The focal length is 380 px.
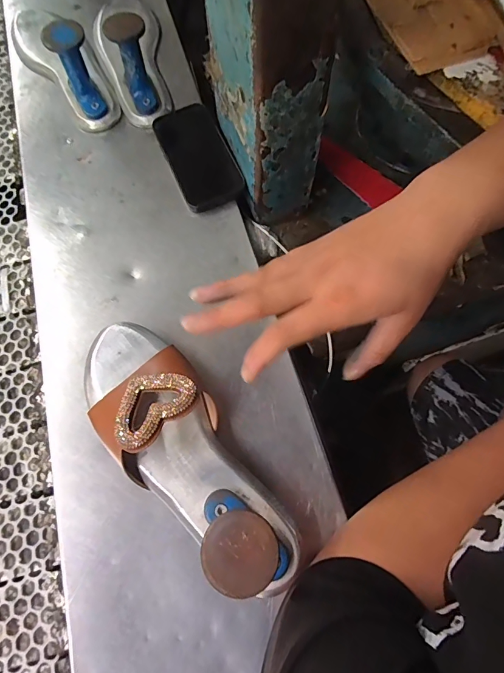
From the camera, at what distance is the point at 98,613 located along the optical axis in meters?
0.30

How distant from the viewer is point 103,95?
0.49 meters

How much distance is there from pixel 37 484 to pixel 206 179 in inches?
17.18

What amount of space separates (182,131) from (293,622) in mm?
576

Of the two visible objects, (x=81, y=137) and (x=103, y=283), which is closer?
(x=103, y=283)

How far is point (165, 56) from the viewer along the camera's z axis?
0.54 meters

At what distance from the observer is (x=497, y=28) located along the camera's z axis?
0.33 meters

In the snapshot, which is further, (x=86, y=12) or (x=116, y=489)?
(x=86, y=12)

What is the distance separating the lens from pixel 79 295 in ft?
1.33

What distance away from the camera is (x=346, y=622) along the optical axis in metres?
0.20

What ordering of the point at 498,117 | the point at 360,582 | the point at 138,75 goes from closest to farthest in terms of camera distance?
1. the point at 360,582
2. the point at 498,117
3. the point at 138,75

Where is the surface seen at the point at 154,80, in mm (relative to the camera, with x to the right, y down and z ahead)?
(-128, -336, 503)

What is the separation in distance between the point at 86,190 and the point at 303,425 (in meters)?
0.37

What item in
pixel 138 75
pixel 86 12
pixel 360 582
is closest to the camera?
pixel 360 582

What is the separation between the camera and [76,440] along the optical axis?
35.5 cm

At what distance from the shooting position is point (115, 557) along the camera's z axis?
315mm

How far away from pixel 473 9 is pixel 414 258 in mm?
273

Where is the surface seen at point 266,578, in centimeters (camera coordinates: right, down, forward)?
(0.8, 14.0, 22.1)

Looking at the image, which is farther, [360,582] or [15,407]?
[15,407]

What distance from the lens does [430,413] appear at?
56.3 centimetres

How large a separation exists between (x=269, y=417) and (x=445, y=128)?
288mm

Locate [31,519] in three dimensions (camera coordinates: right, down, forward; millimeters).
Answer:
(-203, 169, 350)

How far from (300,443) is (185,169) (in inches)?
17.71
